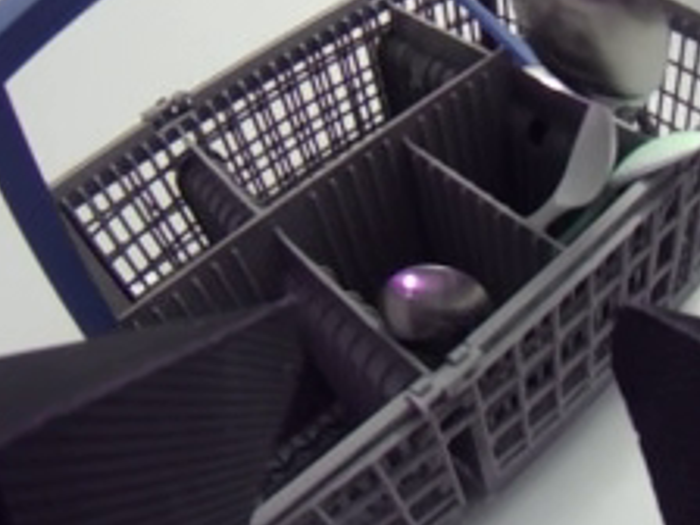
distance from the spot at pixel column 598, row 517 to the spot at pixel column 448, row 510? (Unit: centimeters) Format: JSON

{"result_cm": 6.4}

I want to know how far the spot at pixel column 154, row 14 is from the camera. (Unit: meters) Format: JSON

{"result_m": 0.543}

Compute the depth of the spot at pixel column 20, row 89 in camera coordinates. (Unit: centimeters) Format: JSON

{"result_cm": 52.0}

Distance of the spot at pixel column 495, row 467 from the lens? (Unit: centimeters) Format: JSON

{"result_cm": 22.4}

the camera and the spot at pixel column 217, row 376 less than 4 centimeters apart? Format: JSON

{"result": false}

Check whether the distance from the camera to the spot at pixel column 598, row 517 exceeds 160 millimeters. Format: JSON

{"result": true}

